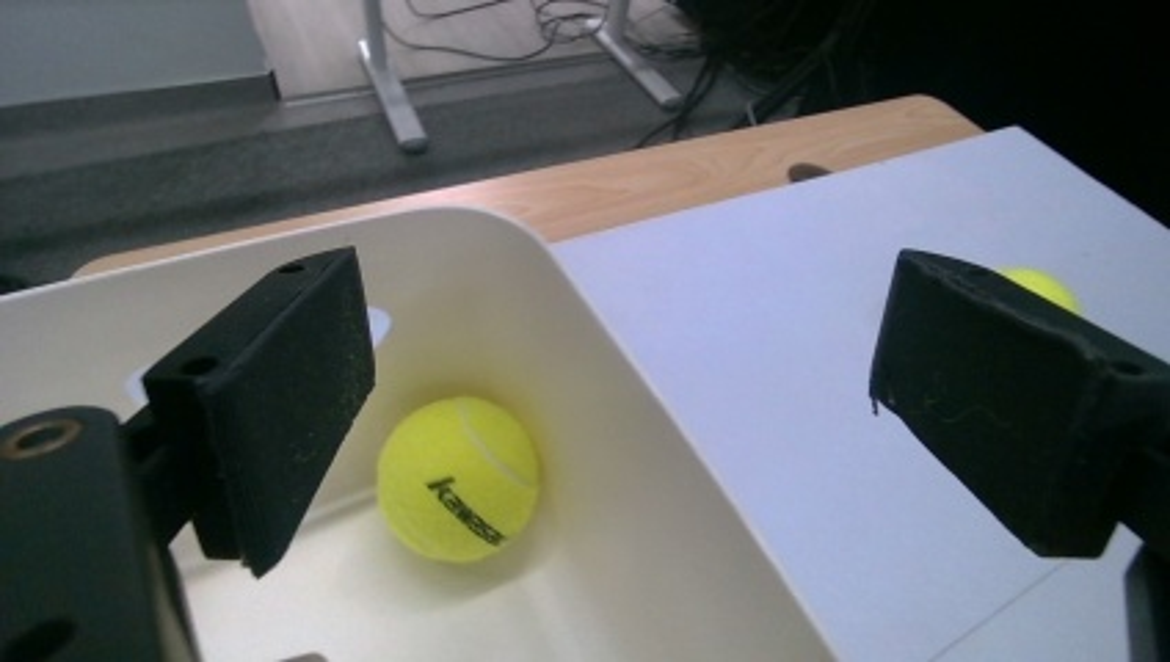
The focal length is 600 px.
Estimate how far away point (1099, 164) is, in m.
1.125
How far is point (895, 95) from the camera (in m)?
1.486
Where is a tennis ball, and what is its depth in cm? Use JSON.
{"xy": [456, 462], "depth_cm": 22.2}
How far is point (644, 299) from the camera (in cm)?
38.2
